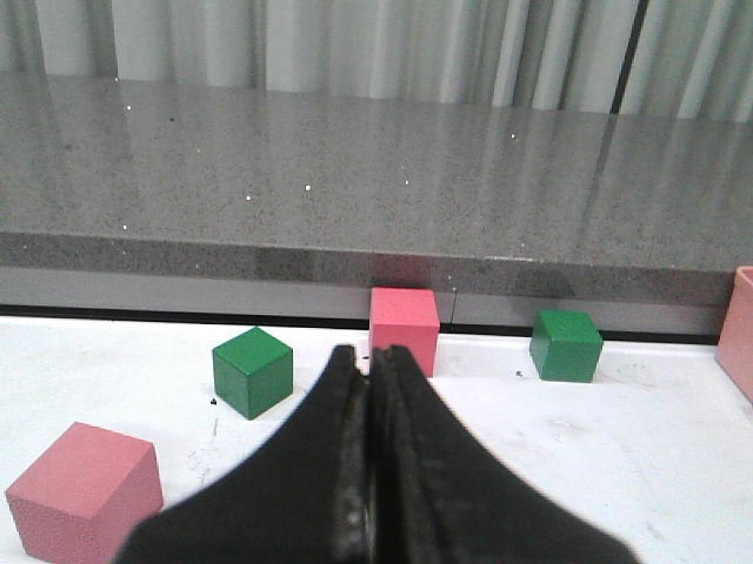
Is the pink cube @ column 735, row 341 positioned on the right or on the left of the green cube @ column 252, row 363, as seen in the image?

right

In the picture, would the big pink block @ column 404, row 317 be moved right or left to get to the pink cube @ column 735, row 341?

right

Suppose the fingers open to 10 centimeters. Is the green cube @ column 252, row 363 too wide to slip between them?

no

